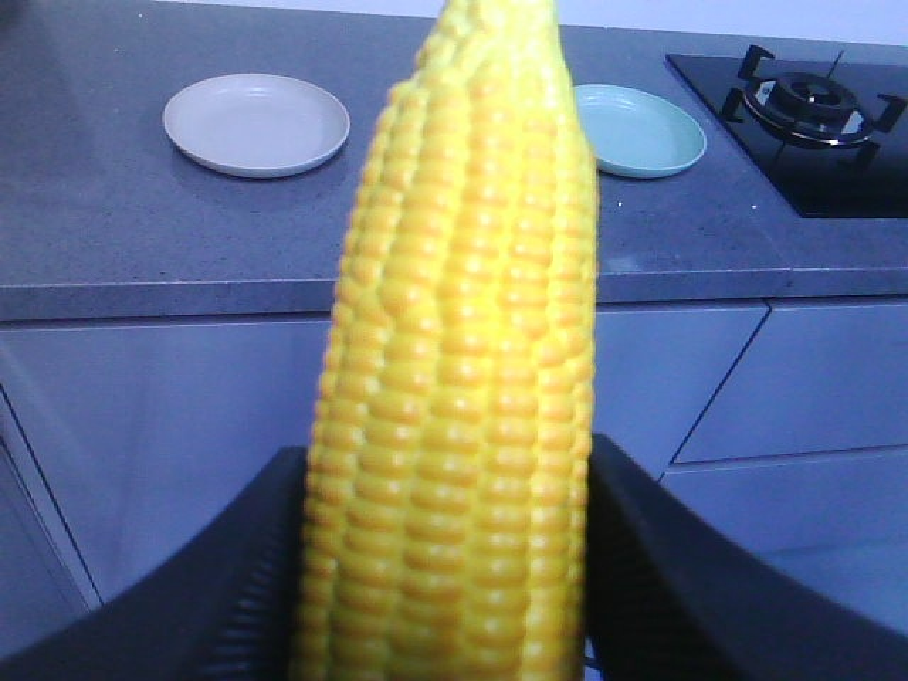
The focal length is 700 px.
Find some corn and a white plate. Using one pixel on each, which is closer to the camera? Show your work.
Corn: at (446, 481), depth ≈ 9.1 cm
White plate: at (241, 124), depth ≈ 79.3 cm
Comparison: 9.1 < 79.3
Answer: corn
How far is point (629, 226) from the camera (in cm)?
76.6
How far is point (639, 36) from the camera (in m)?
1.140
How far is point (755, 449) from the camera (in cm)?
97.4
